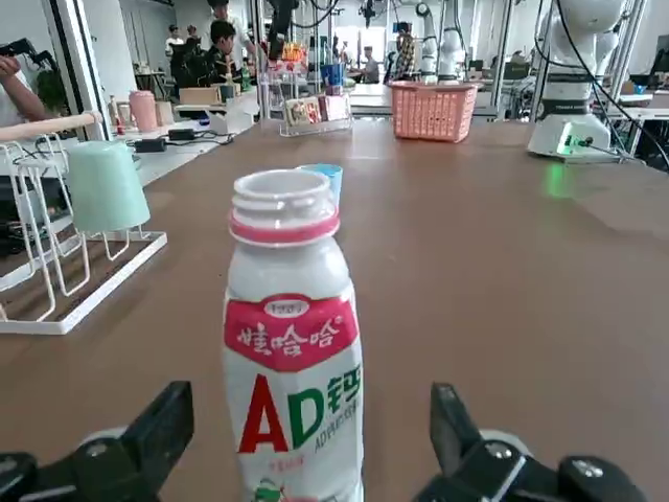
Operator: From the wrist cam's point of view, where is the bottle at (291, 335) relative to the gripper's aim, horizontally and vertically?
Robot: Left by 0.7 cm / up by 2.5 cm.
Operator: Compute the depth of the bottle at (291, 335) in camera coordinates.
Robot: 14.1 cm.
